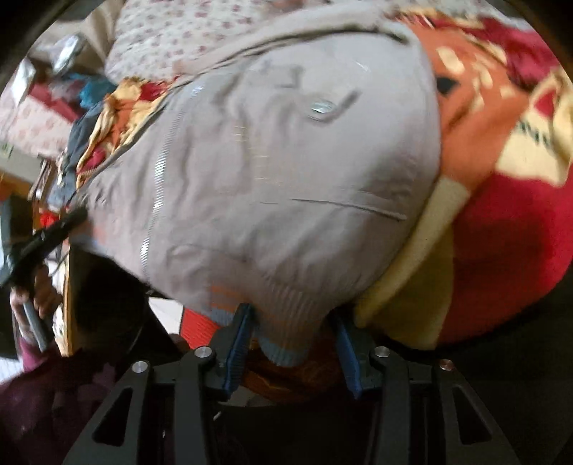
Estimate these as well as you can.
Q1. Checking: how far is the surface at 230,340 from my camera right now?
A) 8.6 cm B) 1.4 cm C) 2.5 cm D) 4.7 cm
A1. A)

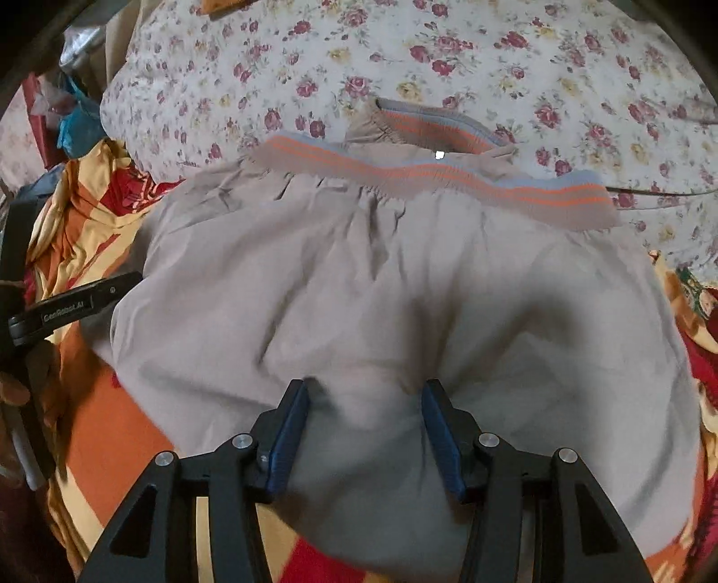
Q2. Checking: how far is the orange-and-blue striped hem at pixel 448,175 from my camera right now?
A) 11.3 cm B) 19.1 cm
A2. B)

